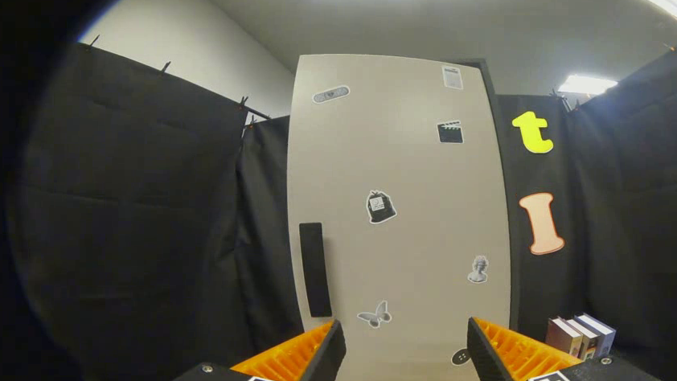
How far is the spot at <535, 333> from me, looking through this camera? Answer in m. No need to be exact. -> Approximately 0.70 meters.
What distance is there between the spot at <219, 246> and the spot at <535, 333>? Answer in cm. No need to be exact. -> That's roughly 144 centimeters.
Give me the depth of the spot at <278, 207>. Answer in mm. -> The camera is 1242 millimeters from the spot at <278, 207>.
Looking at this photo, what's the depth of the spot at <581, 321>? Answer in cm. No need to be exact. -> Roughly 32 centimeters from the viewpoint.
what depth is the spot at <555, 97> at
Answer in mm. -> The spot at <555, 97> sits about 954 millimeters away.
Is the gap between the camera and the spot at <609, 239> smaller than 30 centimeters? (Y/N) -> N
